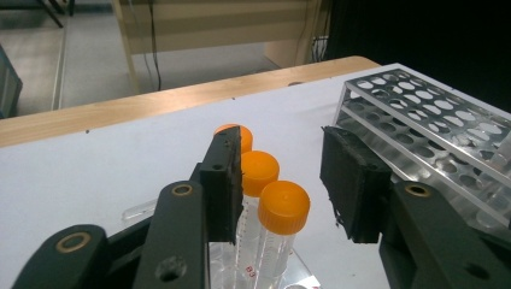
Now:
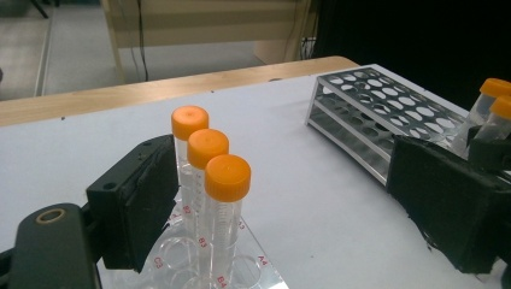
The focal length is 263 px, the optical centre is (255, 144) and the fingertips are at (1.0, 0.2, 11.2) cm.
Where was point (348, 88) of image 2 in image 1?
[376, 91]
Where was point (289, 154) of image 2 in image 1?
[318, 163]
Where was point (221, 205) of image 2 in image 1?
[274, 236]
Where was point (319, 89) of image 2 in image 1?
[347, 94]
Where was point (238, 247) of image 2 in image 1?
[285, 275]
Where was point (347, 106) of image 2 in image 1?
[377, 111]
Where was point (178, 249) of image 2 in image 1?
[223, 277]
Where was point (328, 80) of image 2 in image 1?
[356, 84]
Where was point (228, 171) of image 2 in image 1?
[285, 201]
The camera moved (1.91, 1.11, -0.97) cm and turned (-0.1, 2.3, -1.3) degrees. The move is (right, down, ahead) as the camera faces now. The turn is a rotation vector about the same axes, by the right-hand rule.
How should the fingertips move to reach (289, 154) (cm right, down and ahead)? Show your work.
In image 1: (318, 163)
Lens distortion: small
Without the rotation = (318, 163) rotated by (0.1, -2.3, 1.3) degrees = (306, 164)
Disparity in x = 306 - 289 = 17 px
Pixels from centre = 306 - 255 = 51 px
Depth = (focal length · move right - pixels from centre · move ahead) / disparity = (263 · 1.91 - 51 · (-0.97)) / 17 = (502.33 - (-49.47)) / 17 = 551.8 / 17 = 32.5 cm
Right of the camera = (x - centre x) · depth / focal length = (289 - 255) · 32.5 / 263 = 4.2 cm
Down from the camera = (y - centre y) · depth / focal length = (154 - 144) · 32.5 / 263 = 1.2 cm
From the fingertips = (right, down, depth) - fingertips = (4.2, 1.2, 32.5) - (1.0, 0.2, 11.2) = (3.2, 1.0, 21.3) cm
Would closing now pinch that exact spot? no
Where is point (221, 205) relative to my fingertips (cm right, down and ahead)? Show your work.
In image 1: (274, 236)
Lens distortion: small
Without the rotation = (274, 236) rotated by (0.1, -2.3, 1.3) degrees = (261, 236)
Disparity in x = 261 - 221 = 40 px
Pixels from centre = 261 - 255 = 6 px
Depth = (focal length · move right - pixels from centre · move ahead) / disparity = (263 · 1.91 - 6 · (-0.97)) / 40 = (502.33 - (-5.82)) / 40 = 508.15 / 40 = 12.7 cm
Right of the camera = (x - centre x) · depth / focal length = (221 - 255) · 12.7 / 263 = -1.6 cm
Down from the camera = (y - centre y) · depth / focal length = (205 - 144) · 12.7 / 263 = 2.9 cm
From the fingertips = (right, down, depth) - fingertips = (-1.6, 2.9, 12.7) - (1.0, 0.2, 11.2) = (-2.6, 2.7, 1.5) cm
Would closing now pinch that exact spot? no
